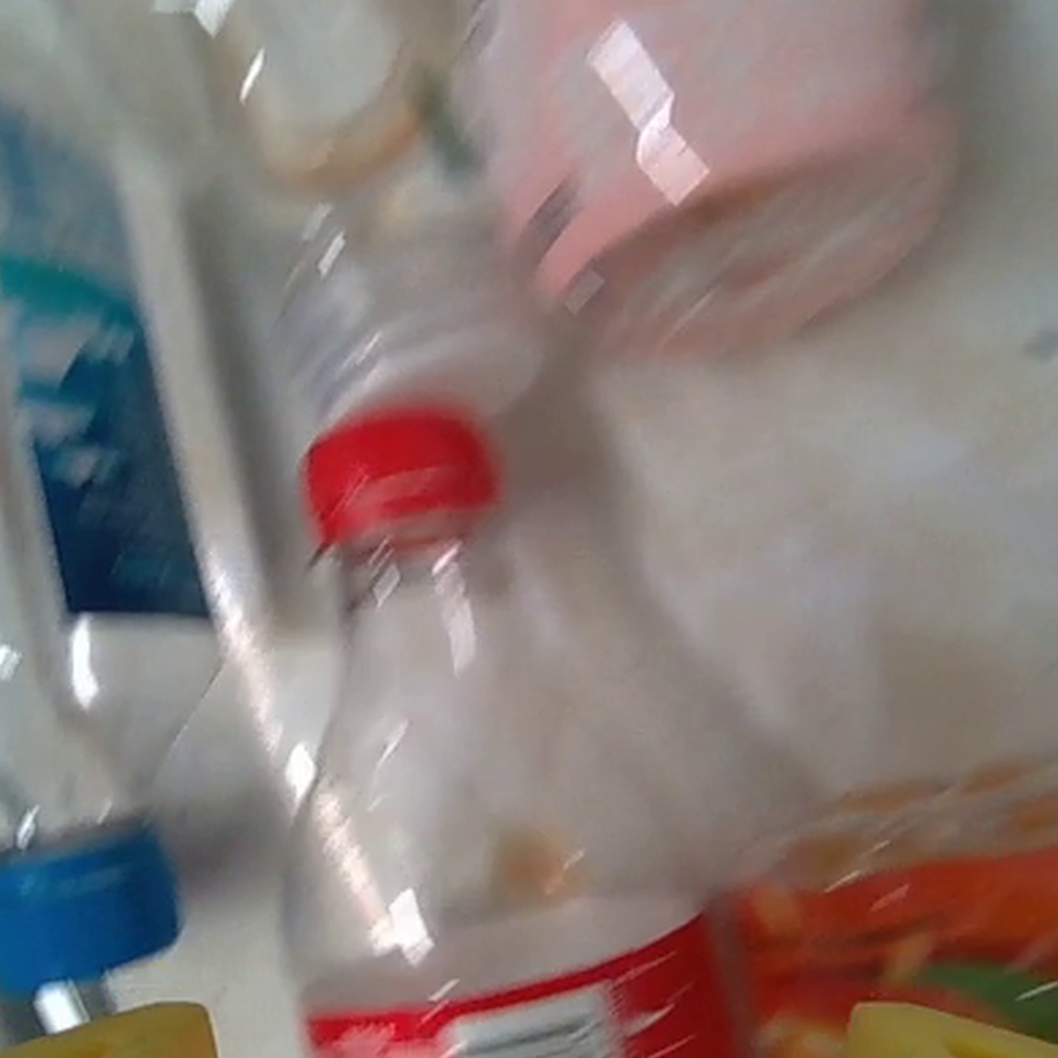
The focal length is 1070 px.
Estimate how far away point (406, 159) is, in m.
0.20
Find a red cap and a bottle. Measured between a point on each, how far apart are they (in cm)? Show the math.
Red cap: at (390, 466), depth ≈ 15.8 cm
Bottle: at (9, 621), depth ≈ 16.9 cm
Difference in the image plane ≈ 6.6 cm
Depth difference = 16.9 - 15.8 = 1.1 cm
Total distance = sqrt(difference in the image plane^2 + depth difference^2) = sqrt(6.6^2 + 1.1^2) = 6.7 cm
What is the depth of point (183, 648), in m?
0.18
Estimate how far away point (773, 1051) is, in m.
0.14
